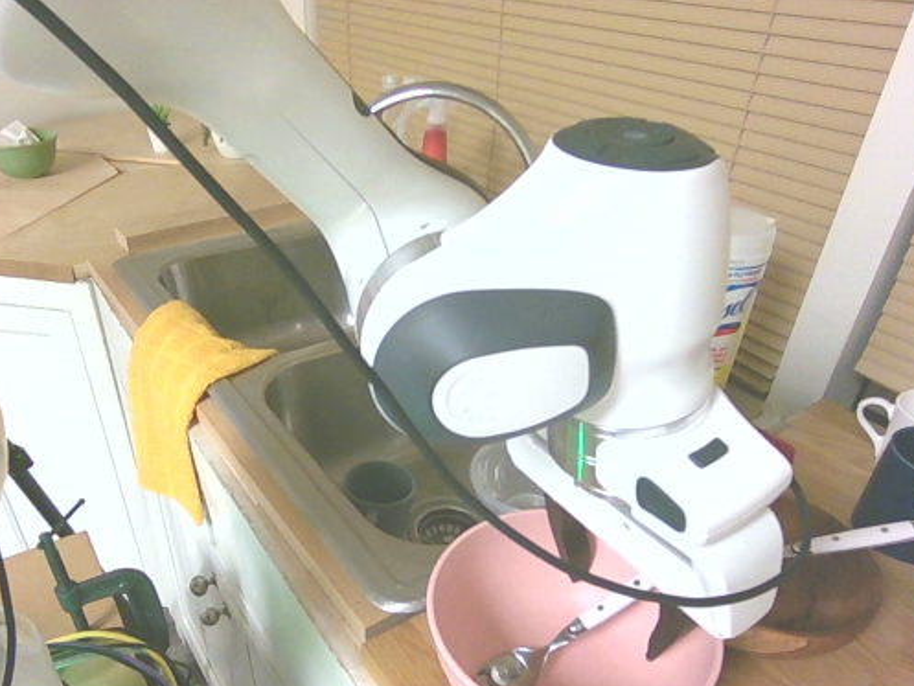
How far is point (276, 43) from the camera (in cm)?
31.1
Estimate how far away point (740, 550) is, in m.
0.352
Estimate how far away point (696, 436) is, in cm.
35.9
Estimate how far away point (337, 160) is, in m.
0.359
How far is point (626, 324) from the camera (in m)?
0.314
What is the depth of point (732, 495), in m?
0.340
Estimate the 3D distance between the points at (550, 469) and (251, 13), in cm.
31.4
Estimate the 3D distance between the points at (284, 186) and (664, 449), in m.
0.233
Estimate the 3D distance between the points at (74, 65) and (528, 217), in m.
0.175
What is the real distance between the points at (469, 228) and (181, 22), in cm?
13.6
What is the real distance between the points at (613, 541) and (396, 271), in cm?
22.7
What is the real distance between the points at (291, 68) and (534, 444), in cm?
27.2
